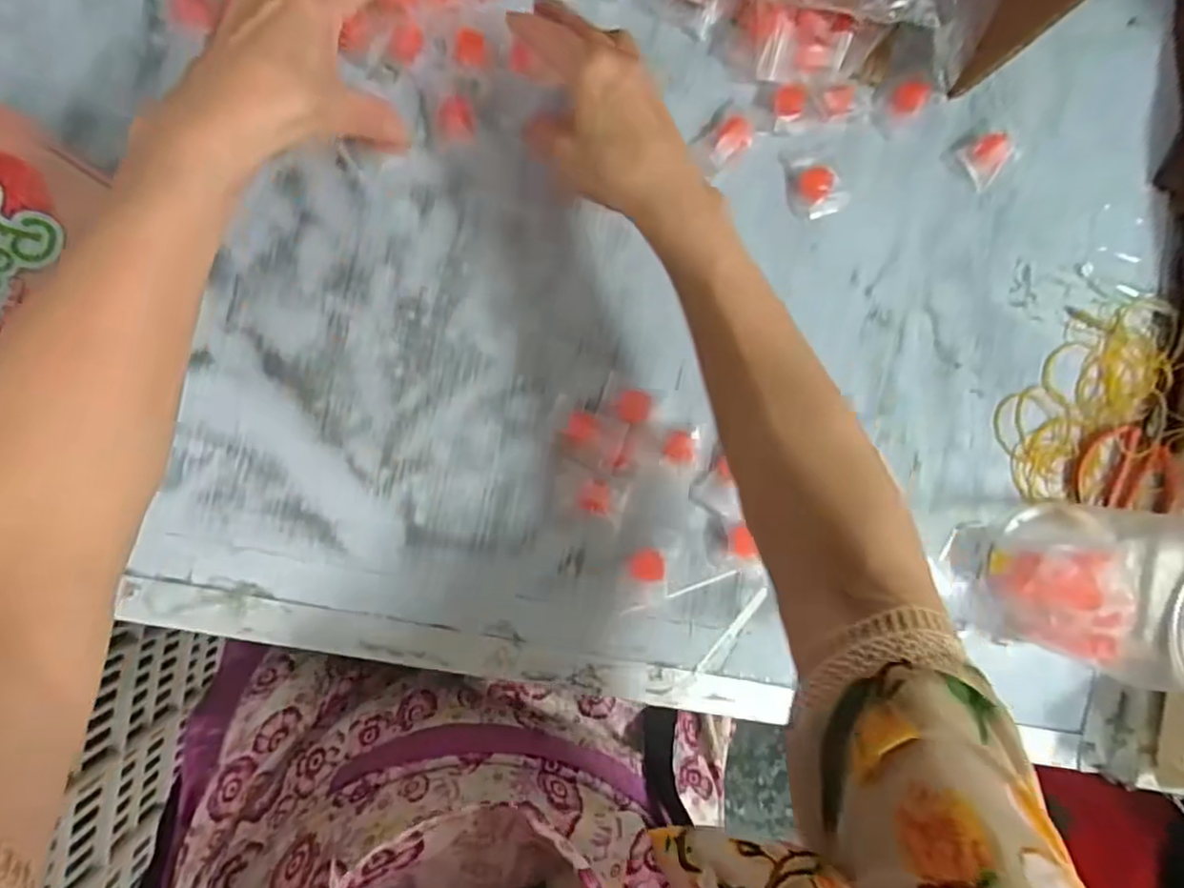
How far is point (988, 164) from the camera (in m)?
0.427
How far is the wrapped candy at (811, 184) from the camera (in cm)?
42.4
